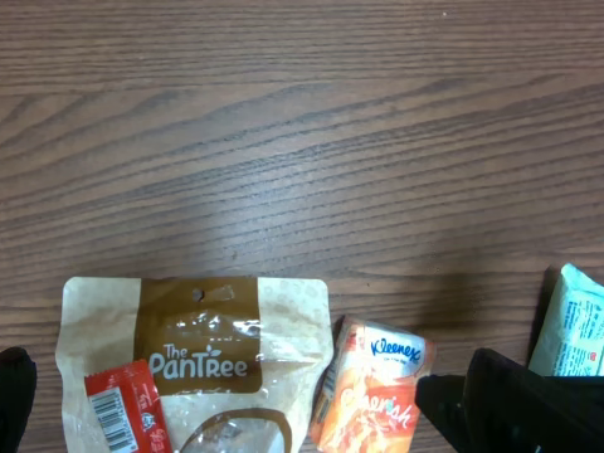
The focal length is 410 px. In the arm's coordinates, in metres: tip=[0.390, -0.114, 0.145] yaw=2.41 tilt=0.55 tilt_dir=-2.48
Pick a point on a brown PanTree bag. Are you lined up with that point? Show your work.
Brown PanTree bag: pixel (196, 346)
Going straight down, the gripper lands at: (216, 306)
Offset right in the picture: about -0.011 m
Offset up in the picture: about -0.021 m
Picture right, in the arm's axes = (cos(yaw), sin(yaw)) = (cos(2.41), sin(2.41)) = (-0.744, 0.668)
Picture up, in the arm's axes = (-sin(yaw), cos(yaw)) = (-0.668, -0.744)
Move = offset right * picture right + offset up * picture up = -0.011 * (-0.744, 0.668) + (-0.021) * (-0.668, -0.744) = (0.022, 0.008) m
Goal = tip + move = (0.390, -0.114) + (0.022, 0.008) = (0.412, -0.106) m
Length of the move = sqrt(0.022^2 + 0.008^2) = 0.023 m
Lined up (within 0.02 m)? 0.023 >= 0.02, so no
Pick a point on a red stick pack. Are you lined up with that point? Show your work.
Red stick pack: pixel (128, 405)
Going straight down, the gripper lands at: (216, 306)
Offset right in the picture: about -0.045 m
Offset up in the picture: about -0.047 m
Picture right, in the arm's axes = (cos(yaw), sin(yaw)) = (cos(2.41), sin(2.41)) = (-0.744, 0.668)
Picture up, in the arm's axes = (-sin(yaw), cos(yaw)) = (-0.668, -0.744)
Move = offset right * picture right + offset up * picture up = -0.045 * (-0.744, 0.668) + (-0.047) * (-0.668, -0.744) = (0.065, 0.005) m
Goal = tip + move = (0.390, -0.114) + (0.065, 0.005) = (0.455, -0.109) m
Length of the move = sqrt(0.065^2 + 0.005^2) = 0.065 m
Lined up (within 0.02 m)? 0.065 >= 0.02, so no
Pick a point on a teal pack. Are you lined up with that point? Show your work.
Teal pack: pixel (595, 334)
Going straight down, the gripper lands at: (216, 306)
Offset right in the picture: about 0.226 m
Offset up in the picture: about -0.016 m
Picture right, in the arm's axes = (cos(yaw), sin(yaw)) = (cos(2.41), sin(2.41)) = (-0.744, 0.668)
Picture up, in the arm's axes = (-sin(yaw), cos(yaw)) = (-0.668, -0.744)
Move = offset right * picture right + offset up * picture up = 0.226 * (-0.744, 0.668) + (-0.016) * (-0.668, -0.744) = (-0.157, 0.163) m
Goal = tip + move = (0.390, -0.114) + (-0.157, 0.163) = (0.233, 0.049) m
Length of the move = sqrt((-0.157)^2 + 0.163^2) = 0.226 m
Lined up (within 0.02 m)? 0.226 >= 0.02, so no
